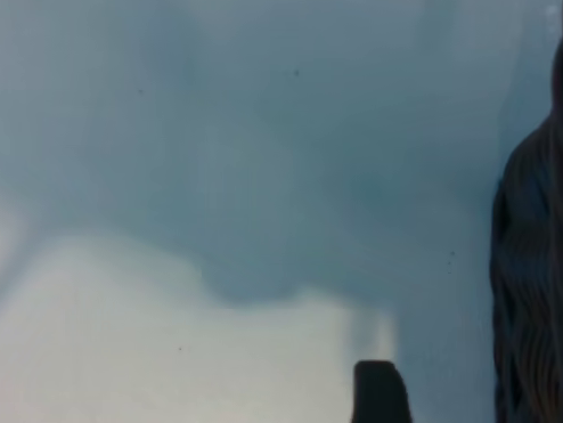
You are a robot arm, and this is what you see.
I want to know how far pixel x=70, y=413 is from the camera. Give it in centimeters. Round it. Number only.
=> 15
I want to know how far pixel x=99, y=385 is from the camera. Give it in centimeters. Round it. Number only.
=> 15
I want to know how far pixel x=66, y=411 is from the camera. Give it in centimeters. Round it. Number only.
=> 15
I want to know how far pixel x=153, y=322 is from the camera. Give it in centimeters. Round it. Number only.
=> 15
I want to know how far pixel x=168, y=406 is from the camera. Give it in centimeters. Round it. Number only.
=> 15
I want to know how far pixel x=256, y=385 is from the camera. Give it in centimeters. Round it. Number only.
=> 15
